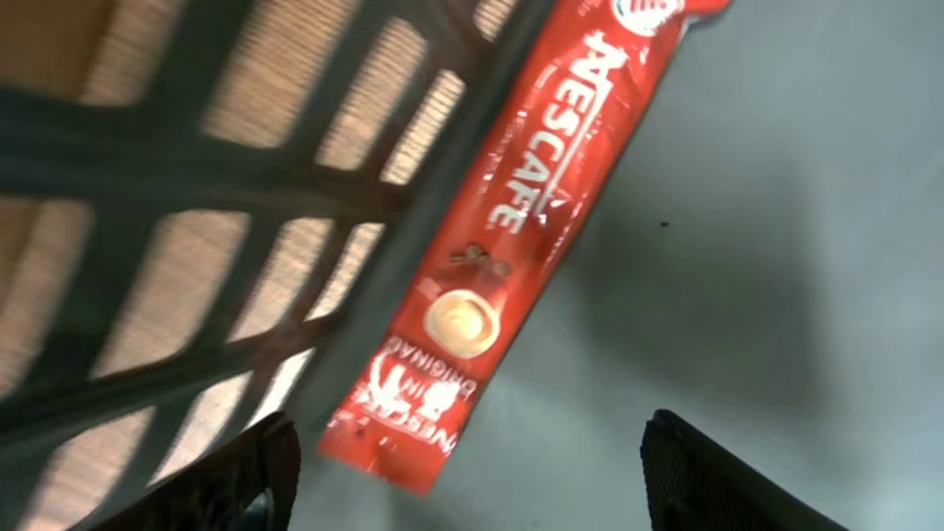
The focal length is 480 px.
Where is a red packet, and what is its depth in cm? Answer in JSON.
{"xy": [608, 42], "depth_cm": 10.5}
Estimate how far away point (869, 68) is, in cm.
10.7
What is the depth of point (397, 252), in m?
0.123
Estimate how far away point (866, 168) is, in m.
0.109
